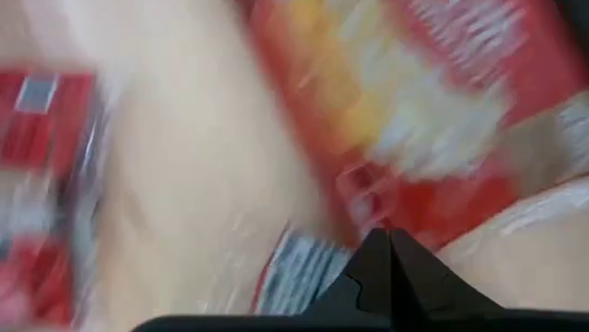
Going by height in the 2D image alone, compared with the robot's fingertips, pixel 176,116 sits higher.
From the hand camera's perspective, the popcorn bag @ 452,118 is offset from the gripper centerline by 32 mm up.
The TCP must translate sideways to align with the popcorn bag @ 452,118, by 27 mm to the right.
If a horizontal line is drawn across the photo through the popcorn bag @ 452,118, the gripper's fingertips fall below it.
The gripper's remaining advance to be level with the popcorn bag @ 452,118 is 34 mm.
